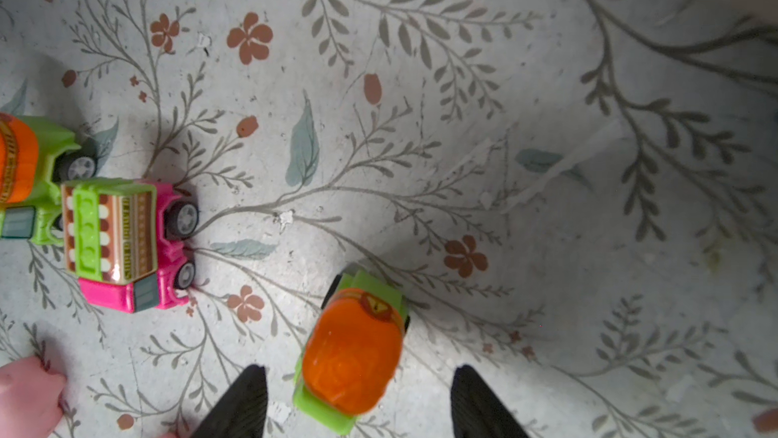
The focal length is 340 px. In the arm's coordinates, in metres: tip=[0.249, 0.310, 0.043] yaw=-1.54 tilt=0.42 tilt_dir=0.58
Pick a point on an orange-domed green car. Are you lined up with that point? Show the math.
Orange-domed green car: pixel (350, 356)
Where the gripper would land: (356, 384)
Error right in the image ≈ -0.002 m
Error up in the image ≈ 0.008 m
Image right, in the arm's axes = (cos(yaw), sin(yaw)) = (cos(-1.54), sin(-1.54)) = (0.031, -1.000)
Image up, in the arm's axes = (-sin(yaw), cos(yaw)) = (1.000, 0.031)
Move = error right * image right + error up * image up = -0.002 * (0.031, -1.000) + 0.008 * (1.000, 0.031) = (0.008, 0.002) m
Target = tip + move = (0.249, 0.310) + (0.008, 0.002) = (0.257, 0.312) m
Length of the move = sqrt(0.008^2 + 0.002^2) = 0.008 m
Lined up (within 0.02 m)? 0.008 < 0.02, so yes
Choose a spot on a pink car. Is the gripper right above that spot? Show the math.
Pink car: pixel (124, 244)
Where the gripper would land: (356, 384)
Error right in the image ≈ -0.077 m
Error up in the image ≈ 0.032 m
Image right, in the arm's axes = (cos(yaw), sin(yaw)) = (cos(-1.54), sin(-1.54)) = (0.031, -1.000)
Image up, in the arm's axes = (-sin(yaw), cos(yaw)) = (1.000, 0.031)
Move = error right * image right + error up * image up = -0.077 * (0.031, -1.000) + 0.032 * (1.000, 0.031) = (0.030, 0.078) m
Target = tip + move = (0.249, 0.310) + (0.030, 0.078) = (0.279, 0.388) m
Length of the move = sqrt(0.030^2 + 0.078^2) = 0.084 m
Lined up (within 0.02 m)? 0.084 >= 0.02, so no
